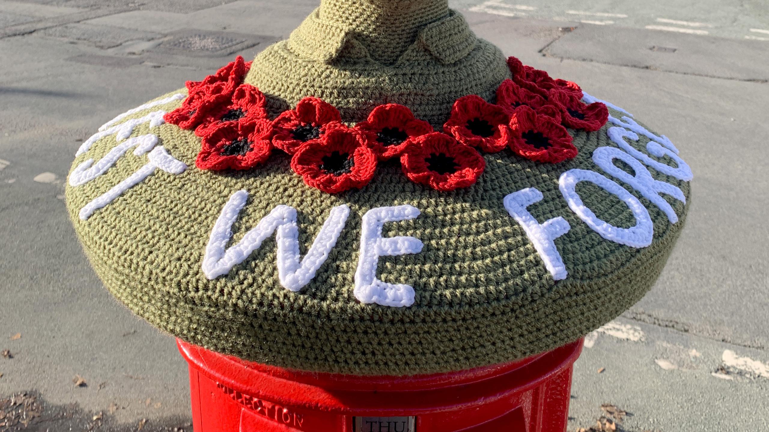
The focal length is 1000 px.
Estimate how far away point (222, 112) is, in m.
1.131
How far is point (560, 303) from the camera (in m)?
0.966
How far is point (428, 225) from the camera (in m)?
0.972
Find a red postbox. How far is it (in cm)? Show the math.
Location: (381, 395)
Opposite edges: (193, 395), (568, 395)
Size in the image = 568 - 193 = 375 px
True size ≈ 40.6 cm
Depth = focal length · true size / size in the image = 1000 · 40.6 / 375 = 108.3 cm
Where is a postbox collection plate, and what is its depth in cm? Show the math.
Location: (384, 424)
Opposite edges: (352, 424), (415, 424)
Size in the image = 415 - 352 = 63 px
True size ≈ 6.8 cm
Depth = focal length · true size / size in the image = 1000 · 6.8 / 63 = 107.9 cm
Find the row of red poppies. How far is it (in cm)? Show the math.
Location: (384, 130)
Opposite edges: (168, 121), (605, 121)
Size in the image = 605 - 168 = 437 px
True size ≈ 46.2 cm
Depth = focal length · true size / size in the image = 1000 · 46.2 / 437 = 105.7 cm
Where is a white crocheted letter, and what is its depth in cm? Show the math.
Location: (284, 241)
Opposite edges: (208, 243), (336, 240)
Size in the image = √((336 - 208)² + (243 - 240)²) = 128 px
True size ≈ 12.3 cm
Depth = focal length · true size / size in the image = 1000 · 12.3 / 128 = 96.1 cm
